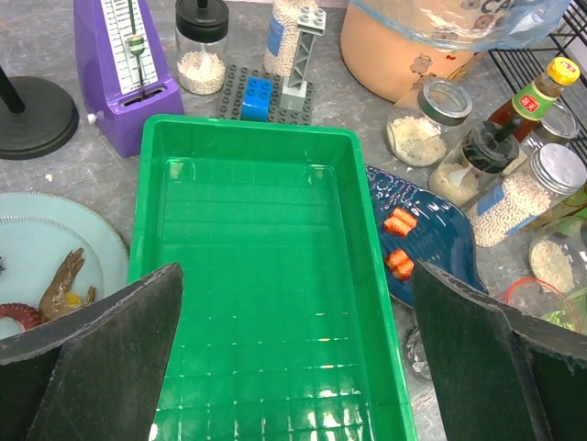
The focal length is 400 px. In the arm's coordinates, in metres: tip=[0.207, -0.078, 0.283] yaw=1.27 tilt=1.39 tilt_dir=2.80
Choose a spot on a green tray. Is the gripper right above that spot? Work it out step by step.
Green tray: pixel (248, 124)
Going straight down, the gripper lands at: (240, 376)
Gap right in the image ≈ -0.013 m (measured parallel to the ground, though from here the point appears right of the landing spot)
Gap up in the image ≈ 0.263 m
Image right, in the arm's axes = (cos(yaw), sin(yaw)) = (cos(1.27), sin(1.27)) = (0.296, 0.955)
Image up, in the arm's axes = (-sin(yaw), cos(yaw)) = (-0.955, 0.296)
Move = gap right × image right + gap up × image up = -0.013 × (0.296, 0.955) + 0.263 × (-0.955, 0.296) = (-0.255, 0.065) m
Target = tip + move = (0.207, -0.078) + (-0.255, 0.065) = (-0.048, -0.013) m
Distance to move = √((-0.255)² + 0.065²) = 0.263 m
Lined up (within 0.02 m)? 0.263 ≥ 0.02, so no
